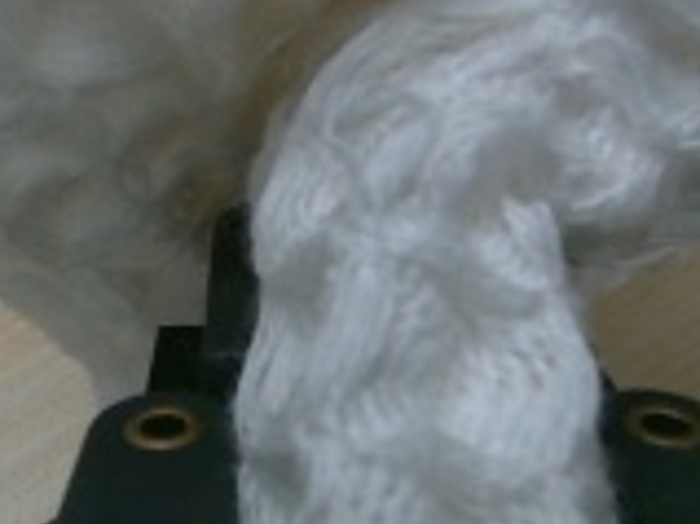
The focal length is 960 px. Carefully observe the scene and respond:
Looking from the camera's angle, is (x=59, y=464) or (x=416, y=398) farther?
(x=59, y=464)

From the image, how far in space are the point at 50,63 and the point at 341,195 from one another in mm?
28

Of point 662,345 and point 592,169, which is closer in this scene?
point 592,169

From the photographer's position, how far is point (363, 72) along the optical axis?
81 mm

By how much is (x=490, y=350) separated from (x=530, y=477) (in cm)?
1.0

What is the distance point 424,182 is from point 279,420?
0.02 metres

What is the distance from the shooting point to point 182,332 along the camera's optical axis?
97mm

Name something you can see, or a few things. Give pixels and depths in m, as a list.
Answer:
- cloth (226,11): 0.082 m

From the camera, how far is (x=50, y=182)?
0.288ft

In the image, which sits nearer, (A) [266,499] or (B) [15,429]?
(A) [266,499]

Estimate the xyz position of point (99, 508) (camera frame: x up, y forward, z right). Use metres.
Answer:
(-0.017, 0.068, -0.018)

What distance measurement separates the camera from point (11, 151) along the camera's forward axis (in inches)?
3.31

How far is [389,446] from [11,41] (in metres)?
0.04

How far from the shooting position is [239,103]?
0.09 meters

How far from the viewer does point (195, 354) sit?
0.09m

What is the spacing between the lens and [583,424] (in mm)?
73

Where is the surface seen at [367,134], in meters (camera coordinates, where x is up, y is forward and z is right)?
(0.011, 0.079, 0.001)

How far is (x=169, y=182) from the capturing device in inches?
3.66
